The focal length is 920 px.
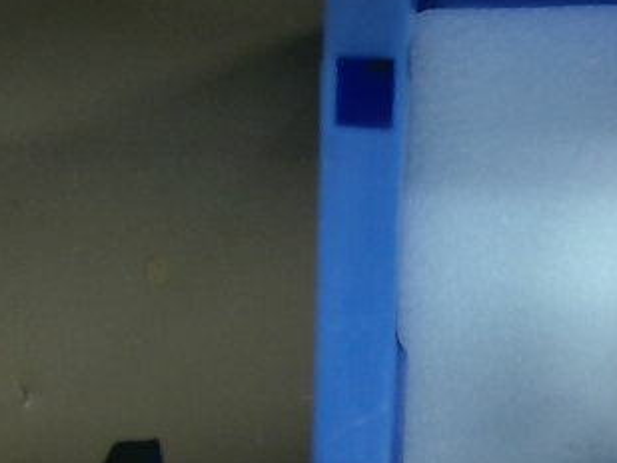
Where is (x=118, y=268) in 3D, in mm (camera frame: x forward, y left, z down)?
(276, 56, 11)

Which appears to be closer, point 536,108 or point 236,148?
point 536,108

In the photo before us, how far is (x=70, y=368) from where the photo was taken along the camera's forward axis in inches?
11.20

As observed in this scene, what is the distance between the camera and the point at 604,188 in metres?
0.238

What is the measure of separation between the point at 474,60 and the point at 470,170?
2.9cm

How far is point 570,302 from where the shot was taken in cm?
24.5

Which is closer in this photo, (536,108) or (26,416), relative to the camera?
(536,108)

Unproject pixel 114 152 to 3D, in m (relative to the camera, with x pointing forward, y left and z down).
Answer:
(0.268, 0.056, -0.023)

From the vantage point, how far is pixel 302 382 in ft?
0.909

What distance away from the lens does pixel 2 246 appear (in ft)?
0.913

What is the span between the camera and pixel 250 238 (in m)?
0.269

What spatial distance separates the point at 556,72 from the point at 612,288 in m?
0.059

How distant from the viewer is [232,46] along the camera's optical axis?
0.258 metres

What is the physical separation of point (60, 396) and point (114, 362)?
0.020 metres

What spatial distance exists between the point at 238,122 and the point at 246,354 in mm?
69

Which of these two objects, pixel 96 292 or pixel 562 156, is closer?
pixel 562 156

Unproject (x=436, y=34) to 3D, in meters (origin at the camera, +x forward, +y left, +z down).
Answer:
(0.235, -0.033, -0.051)

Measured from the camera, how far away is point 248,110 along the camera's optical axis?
10.28 inches

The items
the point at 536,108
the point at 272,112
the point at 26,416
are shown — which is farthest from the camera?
the point at 26,416

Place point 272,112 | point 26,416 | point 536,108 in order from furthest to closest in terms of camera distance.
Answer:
1. point 26,416
2. point 272,112
3. point 536,108

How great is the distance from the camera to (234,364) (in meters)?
0.278

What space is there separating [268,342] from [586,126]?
11.0 cm

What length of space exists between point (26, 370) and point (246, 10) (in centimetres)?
12.7
